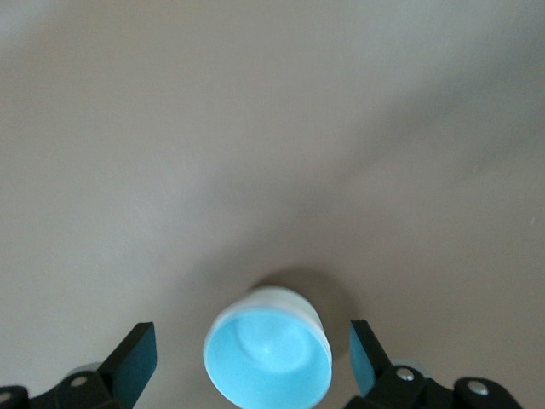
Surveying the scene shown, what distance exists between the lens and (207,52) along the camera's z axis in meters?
0.289

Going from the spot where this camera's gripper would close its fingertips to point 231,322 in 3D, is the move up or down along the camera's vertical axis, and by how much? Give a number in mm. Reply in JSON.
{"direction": "down", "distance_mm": 54}

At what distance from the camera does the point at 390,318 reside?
0.321 m

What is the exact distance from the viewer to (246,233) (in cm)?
32.7

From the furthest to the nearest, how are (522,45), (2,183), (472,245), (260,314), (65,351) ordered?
(65,351) > (2,183) > (260,314) > (472,245) > (522,45)

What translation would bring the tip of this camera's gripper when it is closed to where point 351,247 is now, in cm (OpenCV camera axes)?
(8.3, -2.0, 14.8)

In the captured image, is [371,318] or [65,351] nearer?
[371,318]

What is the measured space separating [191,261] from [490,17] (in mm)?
332

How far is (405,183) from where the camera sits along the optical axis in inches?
11.33

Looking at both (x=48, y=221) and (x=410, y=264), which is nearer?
(x=410, y=264)

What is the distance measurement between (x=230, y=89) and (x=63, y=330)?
1.136 ft

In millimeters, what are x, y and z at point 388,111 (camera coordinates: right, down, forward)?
(95, -79, 274)

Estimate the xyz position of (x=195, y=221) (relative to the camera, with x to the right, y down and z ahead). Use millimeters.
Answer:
(-80, 16, 331)

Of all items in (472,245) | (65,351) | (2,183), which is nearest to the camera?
(472,245)

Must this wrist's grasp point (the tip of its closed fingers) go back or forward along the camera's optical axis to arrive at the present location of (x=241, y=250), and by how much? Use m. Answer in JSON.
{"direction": "forward", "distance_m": 0.168}

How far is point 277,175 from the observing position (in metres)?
0.307

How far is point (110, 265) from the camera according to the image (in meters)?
0.357

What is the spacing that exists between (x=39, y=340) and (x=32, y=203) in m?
0.179

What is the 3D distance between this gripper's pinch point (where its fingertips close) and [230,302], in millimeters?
189

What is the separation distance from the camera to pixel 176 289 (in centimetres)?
35.2

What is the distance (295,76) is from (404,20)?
3.67 inches

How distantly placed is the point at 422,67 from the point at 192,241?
26.2cm

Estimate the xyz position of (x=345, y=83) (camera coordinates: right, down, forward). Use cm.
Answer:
(5.9, -10.3, 27.5)

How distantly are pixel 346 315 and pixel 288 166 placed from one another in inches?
6.27

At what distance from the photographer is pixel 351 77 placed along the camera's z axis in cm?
27.3

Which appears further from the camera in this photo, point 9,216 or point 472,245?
point 9,216

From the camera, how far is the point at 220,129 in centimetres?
30.4
